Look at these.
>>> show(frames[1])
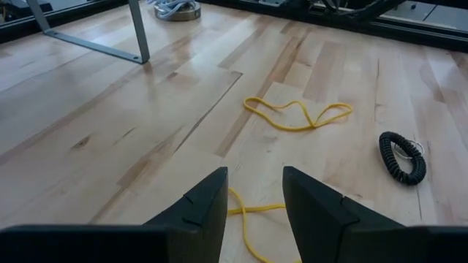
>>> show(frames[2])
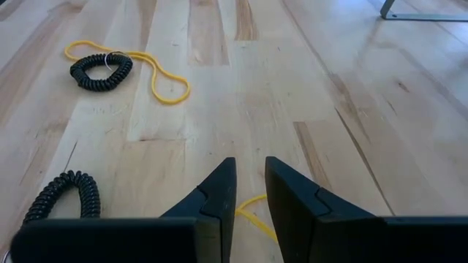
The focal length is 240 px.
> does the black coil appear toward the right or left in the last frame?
Left.
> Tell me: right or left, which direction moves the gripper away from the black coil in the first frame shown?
Left.
